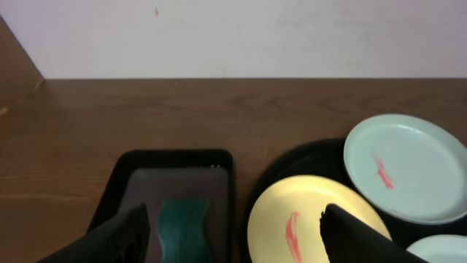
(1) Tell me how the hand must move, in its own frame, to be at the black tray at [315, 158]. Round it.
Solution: Using the gripper's own axes, the move from the fingertips to the black tray at [315, 158] is 14 cm to the right, 15 cm down and 29 cm forward.
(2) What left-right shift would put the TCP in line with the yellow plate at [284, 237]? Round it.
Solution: Relative to the jaws, the side-to-side position of the yellow plate at [284, 237] is 7 cm to the right.
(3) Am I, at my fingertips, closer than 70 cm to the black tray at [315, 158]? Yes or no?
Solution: Yes.
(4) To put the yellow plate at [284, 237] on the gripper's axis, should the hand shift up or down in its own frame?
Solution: In gripper coordinates, pointing straight at the yellow plate at [284, 237] requires the gripper to move down.
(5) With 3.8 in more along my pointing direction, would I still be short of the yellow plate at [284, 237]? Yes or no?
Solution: Yes.
